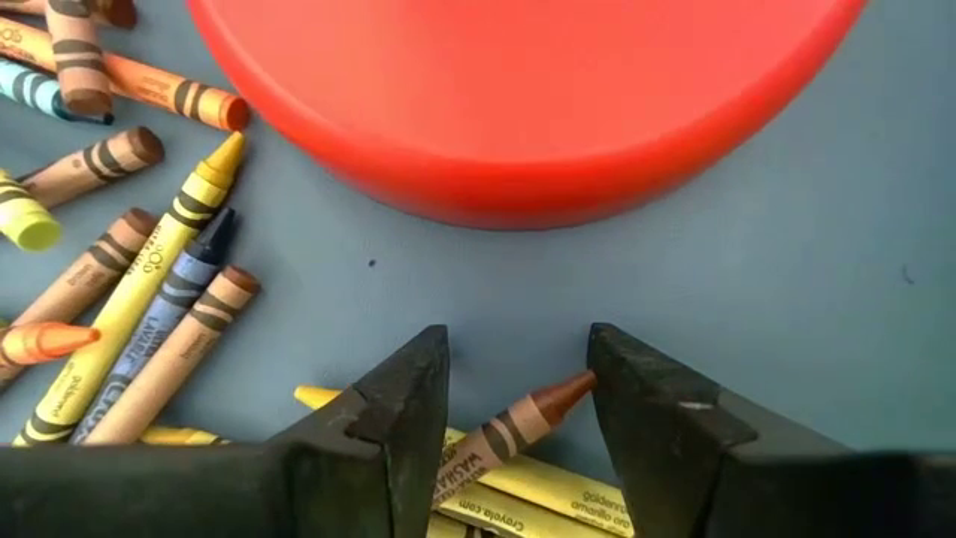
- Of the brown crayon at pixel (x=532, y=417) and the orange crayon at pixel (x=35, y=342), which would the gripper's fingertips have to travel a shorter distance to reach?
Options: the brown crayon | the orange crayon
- the brown crayon
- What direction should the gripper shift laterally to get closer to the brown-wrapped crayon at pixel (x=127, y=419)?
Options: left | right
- left
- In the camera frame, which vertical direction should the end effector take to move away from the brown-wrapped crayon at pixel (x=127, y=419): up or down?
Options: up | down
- up
